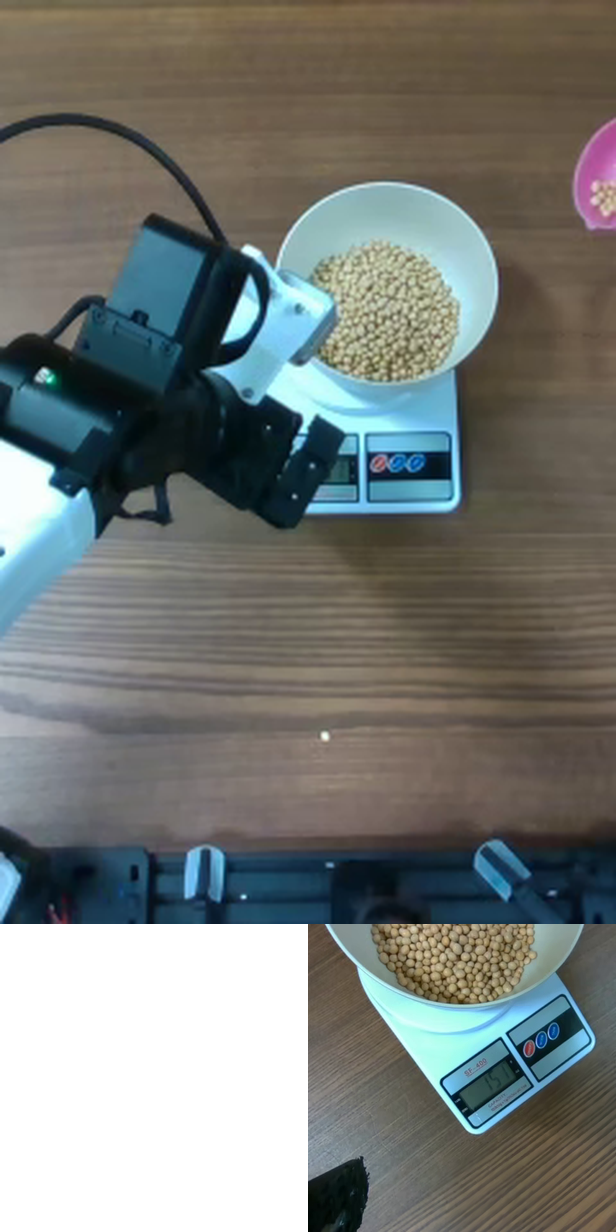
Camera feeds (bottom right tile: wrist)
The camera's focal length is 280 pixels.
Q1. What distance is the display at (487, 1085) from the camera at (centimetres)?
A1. roughly 25.1 cm

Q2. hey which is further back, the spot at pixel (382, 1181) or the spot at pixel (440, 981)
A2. the spot at pixel (382, 1181)

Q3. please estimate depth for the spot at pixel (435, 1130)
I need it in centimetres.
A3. roughly 26.7 cm

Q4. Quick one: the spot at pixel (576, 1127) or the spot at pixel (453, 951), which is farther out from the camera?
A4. the spot at pixel (576, 1127)

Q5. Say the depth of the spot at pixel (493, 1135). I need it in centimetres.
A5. roughly 26.7 cm

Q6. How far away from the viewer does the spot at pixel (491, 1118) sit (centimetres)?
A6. roughly 25.2 cm

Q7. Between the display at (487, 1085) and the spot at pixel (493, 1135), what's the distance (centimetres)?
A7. roughly 5.2 cm

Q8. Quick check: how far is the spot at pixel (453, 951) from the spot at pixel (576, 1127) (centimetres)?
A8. roughly 19.7 cm

